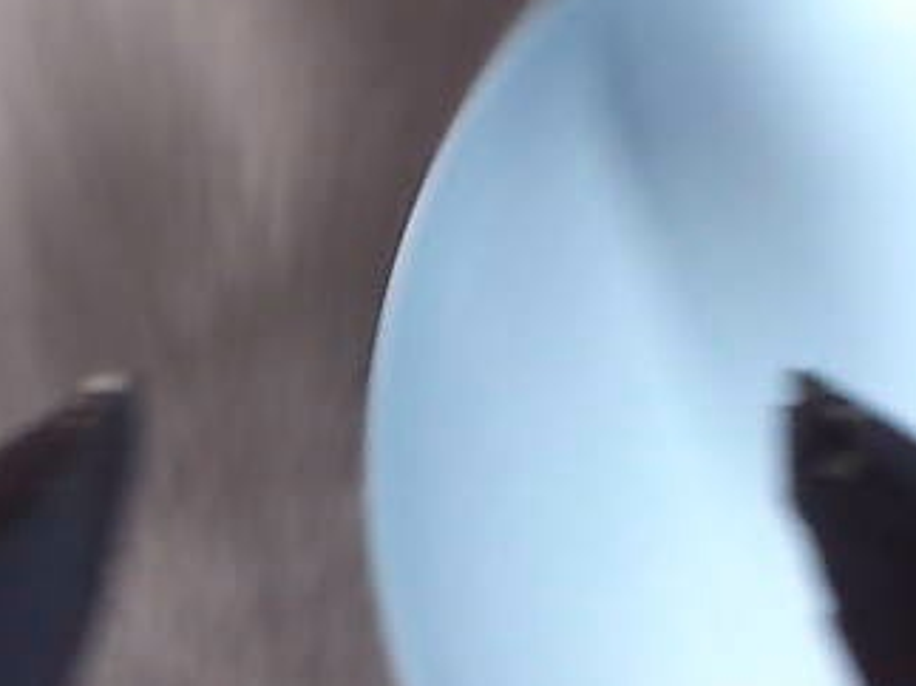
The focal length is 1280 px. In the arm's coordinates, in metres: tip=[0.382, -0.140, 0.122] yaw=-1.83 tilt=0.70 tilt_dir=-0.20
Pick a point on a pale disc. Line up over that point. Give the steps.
Pale disc: at (894, 299)
Going straight down, the gripper lands at: (490, 505)
Offset right in the picture ~ 0.076 m
Offset up in the picture ~ 0.037 m
Picture right, in the arm's axes = (cos(yaw), sin(yaw)) = (cos(-1.83), sin(-1.83)) = (-0.256, -0.967)
Picture up, in the arm's axes = (-sin(yaw), cos(yaw)) = (0.967, -0.256)
Move = offset right * picture right + offset up * picture up = 0.076 * (-0.256, -0.967) + 0.037 * (0.967, -0.256) = (0.016, -0.083) m
Goal = tip + move = (0.382, -0.140) + (0.016, -0.083) = (0.398, -0.223) m
Length of the move = sqrt(0.016**2 + (-0.083)**2) = 0.085 m
Lined up before the move (within 0.02 m)? 0.085 >= 0.02, so no
